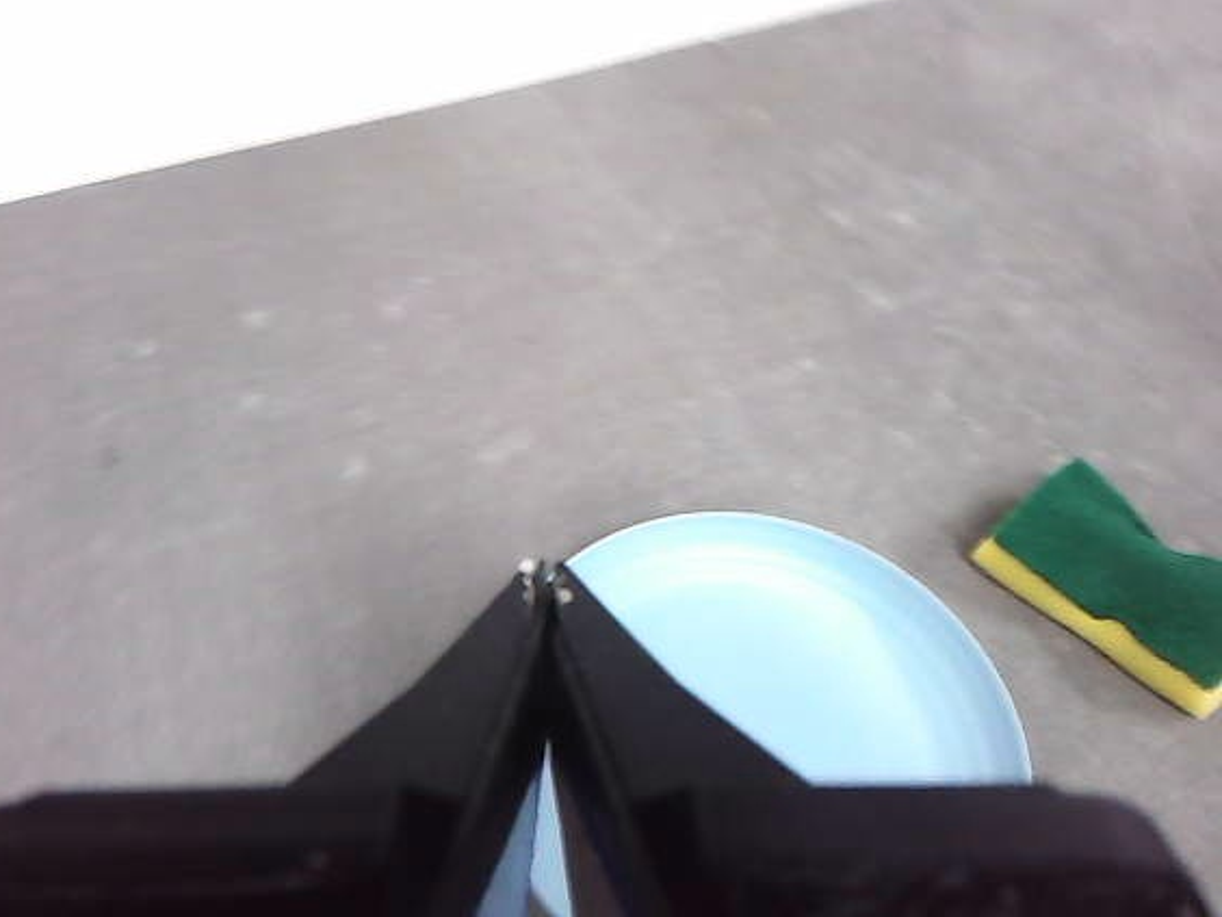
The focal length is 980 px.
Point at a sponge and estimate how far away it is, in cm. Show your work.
Pixel: (1071, 549)
Endpoints: (1087, 641), (1159, 542)
Size in the image = √((1159 − 1087)² + (641 − 542)²) = 122 px
Physical size ≈ 5.0 cm
Depth = focal length × physical size / size in the image = 980 × 5.0 / 122 = 40.2 cm
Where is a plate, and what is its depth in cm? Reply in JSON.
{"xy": [796, 629], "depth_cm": 42.6}
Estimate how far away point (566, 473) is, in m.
0.50
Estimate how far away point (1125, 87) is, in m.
0.76
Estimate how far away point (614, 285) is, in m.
0.61
